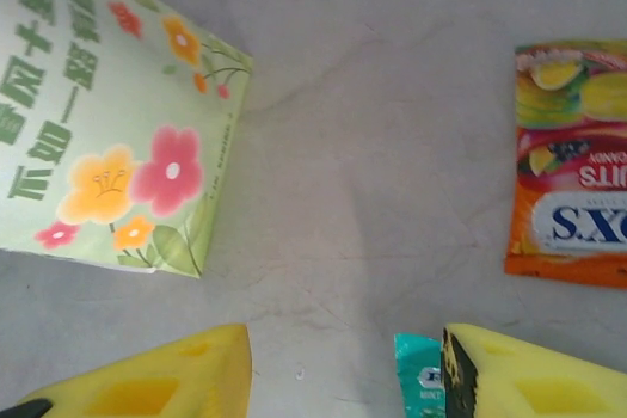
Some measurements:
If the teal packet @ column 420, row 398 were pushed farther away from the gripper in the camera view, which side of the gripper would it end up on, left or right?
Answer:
Right.
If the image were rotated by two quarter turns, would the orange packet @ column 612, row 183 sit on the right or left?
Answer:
Left.
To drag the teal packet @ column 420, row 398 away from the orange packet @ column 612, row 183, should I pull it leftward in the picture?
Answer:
Yes.
